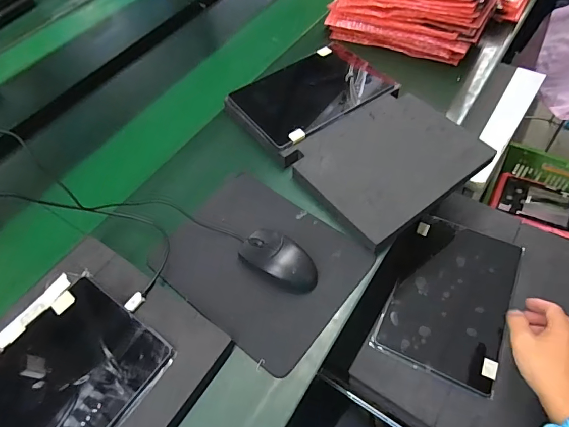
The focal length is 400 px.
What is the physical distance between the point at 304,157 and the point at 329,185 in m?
0.064

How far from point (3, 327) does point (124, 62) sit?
61.6 cm

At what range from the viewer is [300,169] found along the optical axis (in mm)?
606

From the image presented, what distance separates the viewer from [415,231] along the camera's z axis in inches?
26.57

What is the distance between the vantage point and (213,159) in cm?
65.5

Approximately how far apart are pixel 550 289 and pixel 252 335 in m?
0.464

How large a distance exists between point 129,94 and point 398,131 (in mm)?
622

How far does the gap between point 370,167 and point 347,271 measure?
6.64 inches

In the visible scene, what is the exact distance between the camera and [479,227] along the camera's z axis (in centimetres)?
68.0

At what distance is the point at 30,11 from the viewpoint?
107.6 centimetres

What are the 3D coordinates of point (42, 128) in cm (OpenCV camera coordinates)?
(-47.4, -16.7, 78.3)

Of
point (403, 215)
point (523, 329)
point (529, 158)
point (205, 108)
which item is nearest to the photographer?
point (523, 329)

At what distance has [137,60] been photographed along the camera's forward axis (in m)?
0.901

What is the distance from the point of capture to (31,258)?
0.619m

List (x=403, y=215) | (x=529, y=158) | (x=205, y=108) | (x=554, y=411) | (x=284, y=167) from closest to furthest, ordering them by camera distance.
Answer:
(x=554, y=411) < (x=403, y=215) < (x=284, y=167) < (x=205, y=108) < (x=529, y=158)

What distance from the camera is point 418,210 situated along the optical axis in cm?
55.0

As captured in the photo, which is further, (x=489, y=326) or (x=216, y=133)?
(x=216, y=133)

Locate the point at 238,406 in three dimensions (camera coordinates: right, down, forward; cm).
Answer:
(-5.2, 21.7, 44.9)

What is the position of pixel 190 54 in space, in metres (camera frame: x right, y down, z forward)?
(-0.239, -0.401, 1.000)

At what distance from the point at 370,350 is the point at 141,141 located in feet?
1.850

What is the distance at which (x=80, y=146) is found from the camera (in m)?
0.842

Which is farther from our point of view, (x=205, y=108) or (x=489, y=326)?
(x=205, y=108)

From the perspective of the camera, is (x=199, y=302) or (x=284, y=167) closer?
(x=199, y=302)
